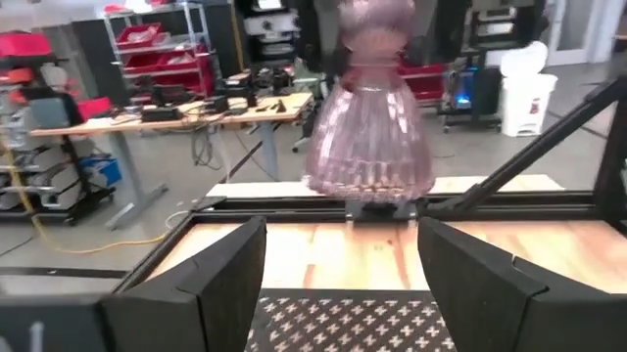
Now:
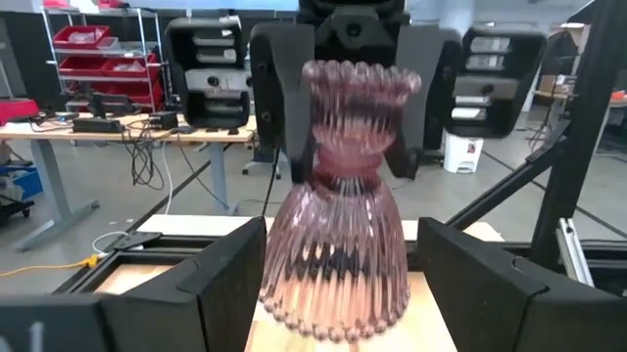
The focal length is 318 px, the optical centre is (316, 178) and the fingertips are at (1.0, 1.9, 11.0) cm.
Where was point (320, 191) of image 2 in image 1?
[352, 89]
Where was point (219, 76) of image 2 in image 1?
[271, 21]
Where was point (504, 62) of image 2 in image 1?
out of view
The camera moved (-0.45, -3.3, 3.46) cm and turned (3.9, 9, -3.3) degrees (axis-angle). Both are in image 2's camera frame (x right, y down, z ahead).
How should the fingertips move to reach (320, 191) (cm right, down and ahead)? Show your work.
Match in image 1: (352, 89)
Lens distortion: small
With the camera's turn undone = (352, 89) rotated by (-3.9, -9, 3.3) degrees = (306, 113)
Disparity in y = 113 - 191 = -78 px
Pixels from centre = 113 - 178 = -65 px
Depth = (focal length * move down - pixels from centre * move ahead) / disparity = (318 * (-3.3) - (-65) * 3.46) / (-78) = (-1049.4 - (-224.9)) / (-78) = -824.5 / (-78) = 10.6 cm
Right of the camera = (x - centre x) * depth / focal length = (320 - 316) * 10.6 / 318 = 0.1 cm
Down from the camera = (y - centre y) * depth / focal length = (191 - 178) * 10.6 / 318 = 0.4 cm
Offset = (right, down, depth) - fingertips = (0.1, 0.4, 10.6) - (1.0, 1.9, 11.0) = (-0.9, -1.5, -0.4) cm
Between the fingers? maybe
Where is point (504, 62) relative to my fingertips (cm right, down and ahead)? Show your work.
Match in image 1: out of view, so can't triangulate
Depth ~ 16.2 cm
Right of the camera ~ 9.7 cm
Down from the camera ~ -6.0 cm
Offset = (right, down, depth) - fingertips = (9.7, -6.0, 16.2) - (1.0, 1.9, 11.0) = (8.7, -7.9, 5.2) cm
Between the fingers? no
